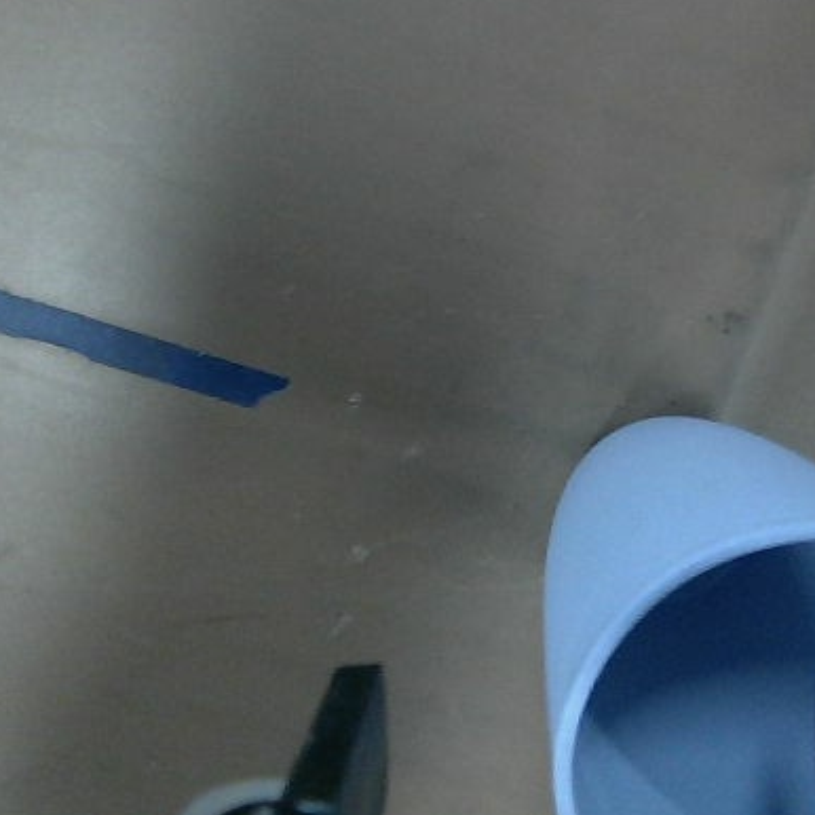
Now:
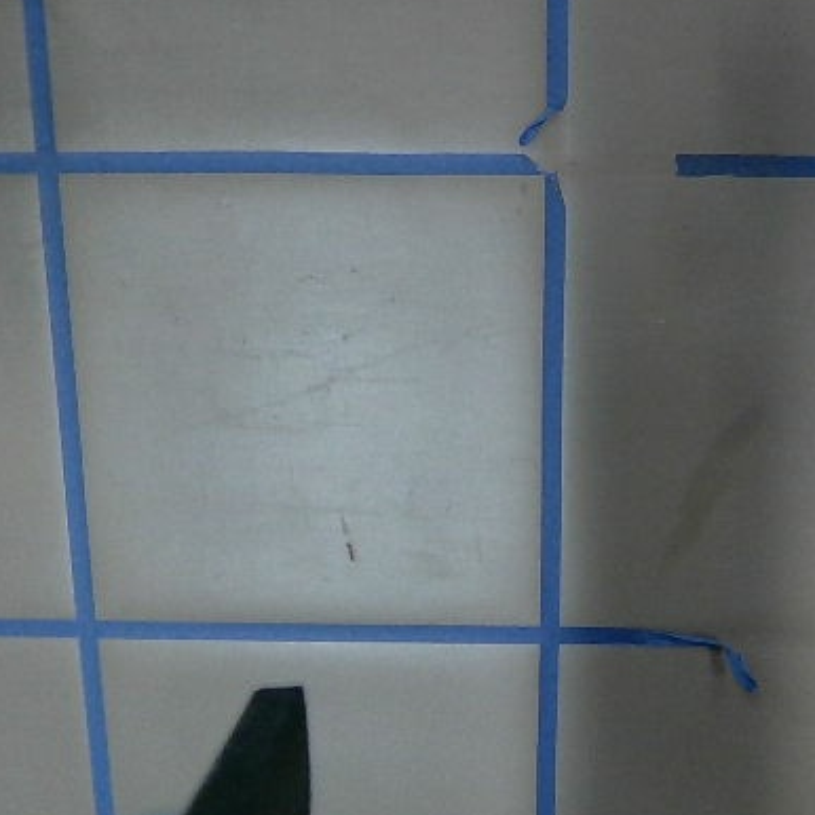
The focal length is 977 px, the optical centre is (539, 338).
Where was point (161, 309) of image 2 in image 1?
out of view
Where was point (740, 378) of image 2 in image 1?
[23, 711]
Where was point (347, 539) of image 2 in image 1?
out of view
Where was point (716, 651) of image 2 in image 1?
out of view
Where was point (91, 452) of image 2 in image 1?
out of view
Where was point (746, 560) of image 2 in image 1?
out of view
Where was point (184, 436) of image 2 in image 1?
out of view
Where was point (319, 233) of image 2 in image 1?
out of view
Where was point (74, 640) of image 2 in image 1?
out of view
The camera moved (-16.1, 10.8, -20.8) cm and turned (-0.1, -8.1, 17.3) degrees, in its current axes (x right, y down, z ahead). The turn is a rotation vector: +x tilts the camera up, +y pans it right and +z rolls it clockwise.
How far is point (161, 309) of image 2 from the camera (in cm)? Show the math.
Same point in image 1: out of view, so can't triangulate
Estimated depth ≈ 47.5 cm
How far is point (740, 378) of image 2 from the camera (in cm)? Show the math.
Same point in image 1: (23, 711)
Lens distortion: small
Corrected for the turn = (23, 711) rotated by (0.1, 8.1, -17.3) degrees = (310, 799)
Parallax in x = 310 − 740 = -430 px
Pixels from centre = 310 − 539 = -229 px
Depth = (focal length × move right − pixels from centre × move ahead) ÷ parallax = (977 × (-16.1) − (-229) × (-20.8)) ÷ (-430) = (-15729.7 − 4763.2) ÷ (-430) = -20492.9 ÷ (-430) = 47.7 cm
